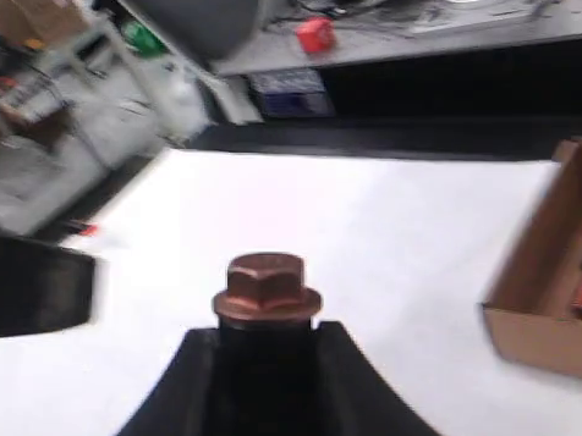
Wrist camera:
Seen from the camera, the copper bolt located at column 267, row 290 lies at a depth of 10.5 centimetres.
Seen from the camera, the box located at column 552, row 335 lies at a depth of 32.0 centimetres.
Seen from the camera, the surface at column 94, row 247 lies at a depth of 70.8 centimetres.
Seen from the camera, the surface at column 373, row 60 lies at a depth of 65.1 centimetres.
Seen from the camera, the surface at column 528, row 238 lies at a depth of 37.1 centimetres.
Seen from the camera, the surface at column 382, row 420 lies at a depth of 8.9 centimetres.
